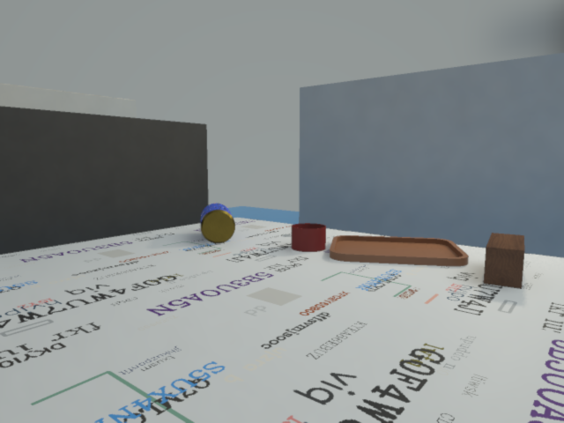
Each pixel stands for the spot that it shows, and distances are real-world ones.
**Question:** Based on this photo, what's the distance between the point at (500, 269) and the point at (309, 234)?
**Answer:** 29.7 cm

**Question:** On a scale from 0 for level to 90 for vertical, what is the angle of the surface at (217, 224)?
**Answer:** 90°

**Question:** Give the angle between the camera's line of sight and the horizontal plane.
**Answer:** 7°

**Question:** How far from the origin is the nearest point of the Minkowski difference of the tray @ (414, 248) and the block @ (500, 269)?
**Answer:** 2.8 cm

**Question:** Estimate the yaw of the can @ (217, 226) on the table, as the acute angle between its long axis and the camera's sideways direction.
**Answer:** 79°

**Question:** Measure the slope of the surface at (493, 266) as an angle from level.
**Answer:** 90°

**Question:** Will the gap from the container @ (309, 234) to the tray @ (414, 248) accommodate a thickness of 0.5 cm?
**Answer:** yep

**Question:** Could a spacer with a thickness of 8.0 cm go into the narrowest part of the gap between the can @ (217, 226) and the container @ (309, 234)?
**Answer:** yep

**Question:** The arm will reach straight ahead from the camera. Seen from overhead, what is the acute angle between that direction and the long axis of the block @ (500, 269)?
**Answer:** 30°

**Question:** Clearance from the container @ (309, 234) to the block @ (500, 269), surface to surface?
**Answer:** 26.0 cm

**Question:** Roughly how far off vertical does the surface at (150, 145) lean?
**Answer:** 0°

